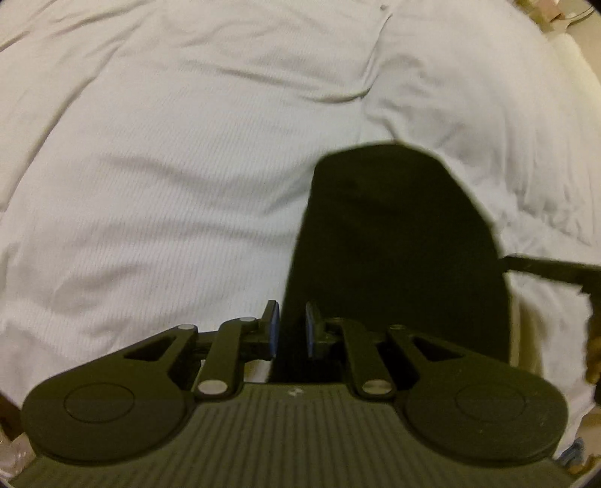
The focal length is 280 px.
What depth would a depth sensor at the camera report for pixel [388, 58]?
around 0.293m
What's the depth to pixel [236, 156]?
around 0.221m
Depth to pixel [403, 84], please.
around 0.285m
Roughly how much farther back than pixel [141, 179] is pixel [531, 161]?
around 0.095m
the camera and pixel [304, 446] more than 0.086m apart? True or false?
false
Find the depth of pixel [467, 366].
around 0.063m
